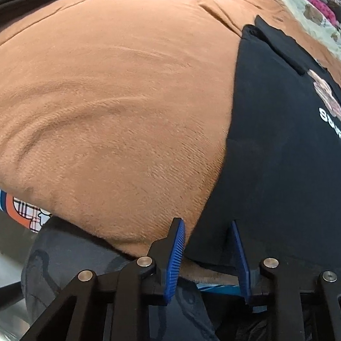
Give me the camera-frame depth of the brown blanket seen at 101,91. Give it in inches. The brown blanket seen at 101,91 sits about 5.2 inches away.
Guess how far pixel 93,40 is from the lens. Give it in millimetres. About 154 millimetres.
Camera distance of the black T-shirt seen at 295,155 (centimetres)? Depth: 18.5 centimetres.
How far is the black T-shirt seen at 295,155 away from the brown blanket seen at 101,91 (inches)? About 7.7 inches, straight-line.
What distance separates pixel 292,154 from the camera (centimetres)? 18.3 centimetres, roughly.
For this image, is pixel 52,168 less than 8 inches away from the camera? yes
